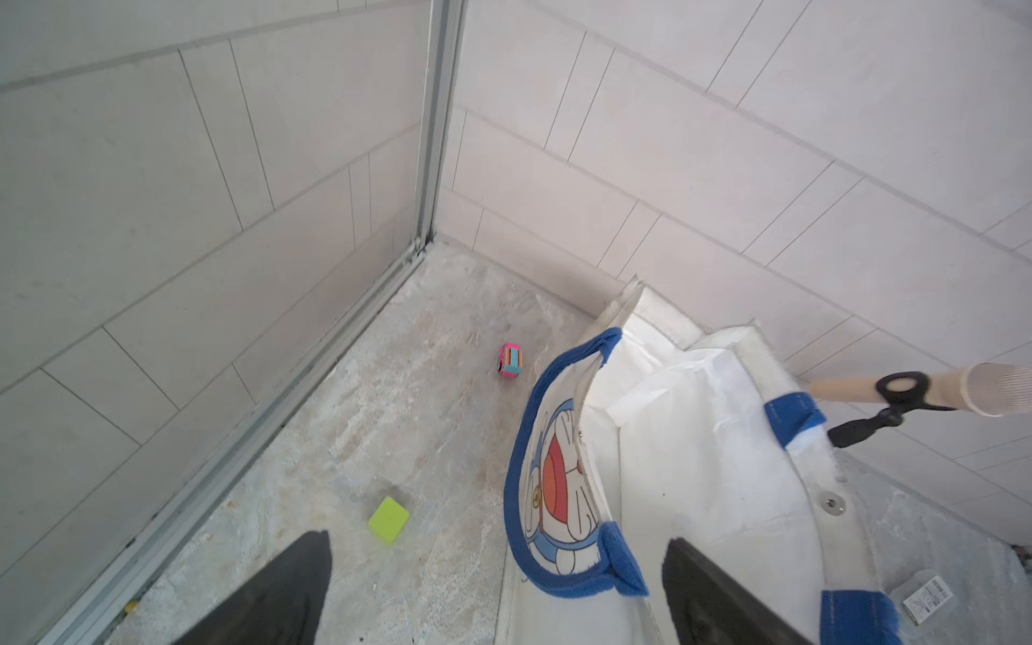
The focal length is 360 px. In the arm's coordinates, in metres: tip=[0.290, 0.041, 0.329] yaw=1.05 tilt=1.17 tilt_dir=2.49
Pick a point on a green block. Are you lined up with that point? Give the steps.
Green block: at (388, 520)
Where the gripper would land if it went straight down: (405, 616)
Offset right in the picture ≈ -0.030 m
Offset up in the picture ≈ 0.068 m
Picture right, in the arm's axes = (cos(yaw), sin(yaw)) = (cos(1.05), sin(1.05)) = (0.498, 0.867)
Picture up, in the arm's axes = (-sin(yaw), cos(yaw)) = (-0.867, 0.498)
Move = offset right × picture right + offset up × picture up = -0.030 × (0.498, 0.867) + 0.068 × (-0.867, 0.498) = (-0.074, 0.008) m
Goal = tip + move = (0.290, 0.041) + (-0.074, 0.008) = (0.216, 0.049) m
Length of the move = √((-0.074)² + 0.008²) = 0.074 m
Lined up (within 0.02 m)? 0.074 ≥ 0.02, so no
